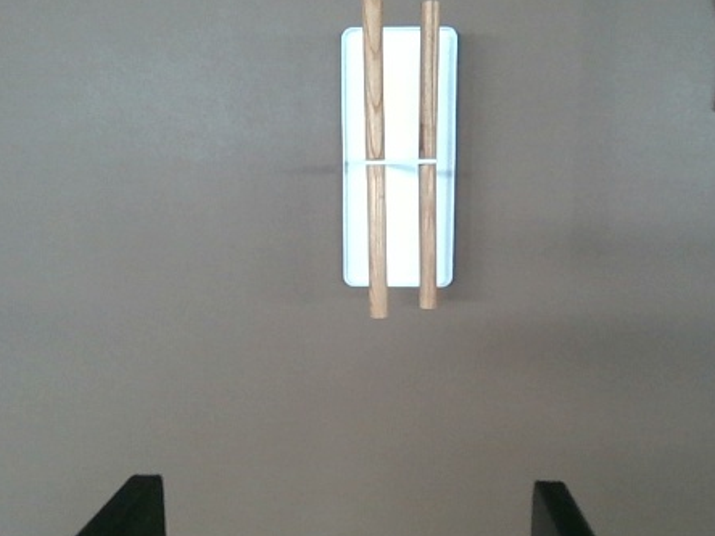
> Find the distance between the spot at (x=279, y=387) and the camera. A rough figure will do. Write numbers in words.
Twenty-five inches
> What is the depth value of the spot at (x=61, y=353)? A rough figure will do. Write numbers in words.
Twenty-six inches
> camera to the spot at (x=691, y=210) distance pls
A rough figure will do. Write numbers in words.
Twenty-three inches
> Looking at this photo, what's the depth of the spot at (x=419, y=486)? A rough figure will do. Write numbers in words.
Twenty-six inches
